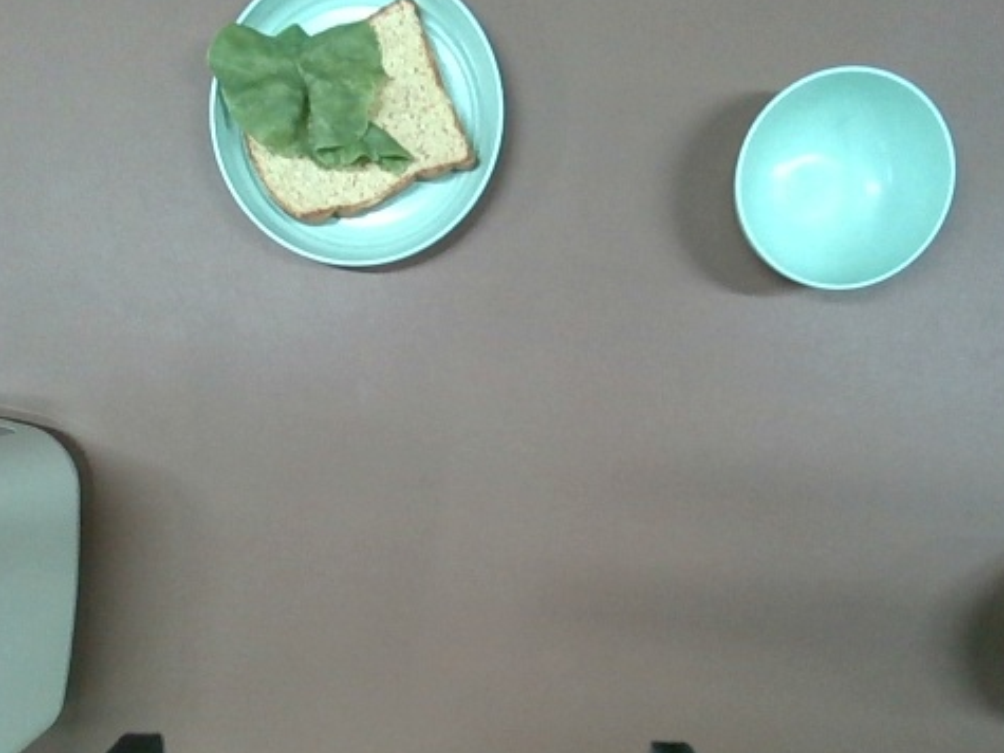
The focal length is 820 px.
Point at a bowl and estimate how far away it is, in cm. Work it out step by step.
Location: (844, 172)
Endpoints: (844, 66), (844, 288)
Size in the image = 288 - 66 = 222 px
True size ≈ 13.6 cm
Distance from the camera = focal length · true size / size in the image = 820 · 13.6 / 222 = 50.2 cm
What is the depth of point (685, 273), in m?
0.575
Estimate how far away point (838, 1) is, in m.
0.543
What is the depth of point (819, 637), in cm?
60.9
